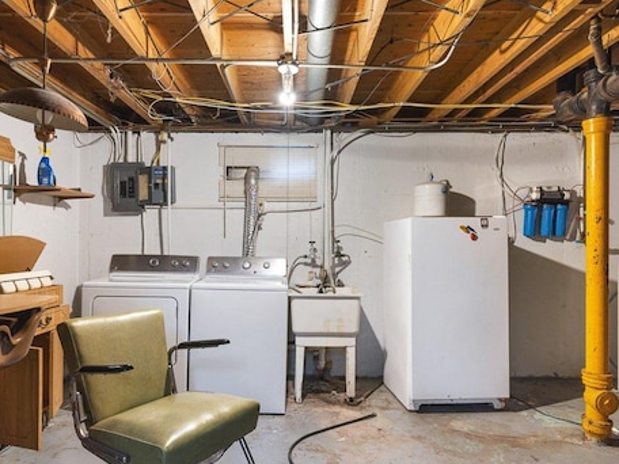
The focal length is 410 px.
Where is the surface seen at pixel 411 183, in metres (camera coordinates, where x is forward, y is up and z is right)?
(3.69, 0.42, 0.89)

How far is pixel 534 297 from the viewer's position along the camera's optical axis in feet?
11.9

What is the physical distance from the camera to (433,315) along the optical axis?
9.37 ft

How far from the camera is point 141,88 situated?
10.2 ft

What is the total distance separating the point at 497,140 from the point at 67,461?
3937 mm

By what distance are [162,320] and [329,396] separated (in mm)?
1693

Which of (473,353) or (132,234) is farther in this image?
(132,234)

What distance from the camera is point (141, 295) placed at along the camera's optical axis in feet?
8.89

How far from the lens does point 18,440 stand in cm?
192

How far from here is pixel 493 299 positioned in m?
2.90

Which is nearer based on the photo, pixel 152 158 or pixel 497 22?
pixel 497 22

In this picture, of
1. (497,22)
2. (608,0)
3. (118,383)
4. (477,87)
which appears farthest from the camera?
(477,87)

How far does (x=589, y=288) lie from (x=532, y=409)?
3.30ft

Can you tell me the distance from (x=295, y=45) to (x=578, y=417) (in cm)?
297

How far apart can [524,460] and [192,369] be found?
6.69 feet

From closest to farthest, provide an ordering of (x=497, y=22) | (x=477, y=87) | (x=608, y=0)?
1. (x=608, y=0)
2. (x=497, y=22)
3. (x=477, y=87)

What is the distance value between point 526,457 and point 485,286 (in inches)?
42.1

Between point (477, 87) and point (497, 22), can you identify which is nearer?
point (497, 22)

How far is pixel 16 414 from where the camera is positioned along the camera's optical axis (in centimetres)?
192

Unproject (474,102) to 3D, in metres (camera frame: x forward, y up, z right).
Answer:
(3.43, 1.03, 1.31)

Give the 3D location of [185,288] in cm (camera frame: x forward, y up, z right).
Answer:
(273, -39, -85)

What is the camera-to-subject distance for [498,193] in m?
3.71

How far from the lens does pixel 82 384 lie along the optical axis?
4.85ft
